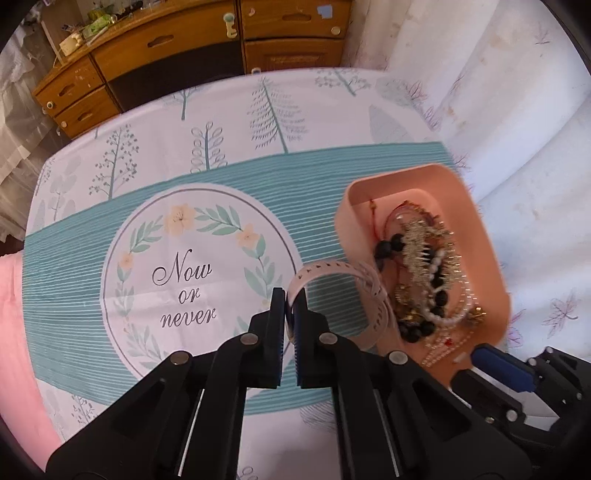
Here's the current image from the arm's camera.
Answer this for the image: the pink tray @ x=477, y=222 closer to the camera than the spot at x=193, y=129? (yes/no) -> yes
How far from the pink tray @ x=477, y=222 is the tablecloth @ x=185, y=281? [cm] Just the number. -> 26.8
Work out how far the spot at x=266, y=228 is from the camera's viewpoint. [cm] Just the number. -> 19.3
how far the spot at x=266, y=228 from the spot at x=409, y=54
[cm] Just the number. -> 50.4
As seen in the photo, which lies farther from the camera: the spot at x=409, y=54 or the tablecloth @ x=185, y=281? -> spot at x=409, y=54
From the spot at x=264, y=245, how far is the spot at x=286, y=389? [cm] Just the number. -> 12.2
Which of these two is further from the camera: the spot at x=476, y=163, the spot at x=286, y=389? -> spot at x=476, y=163
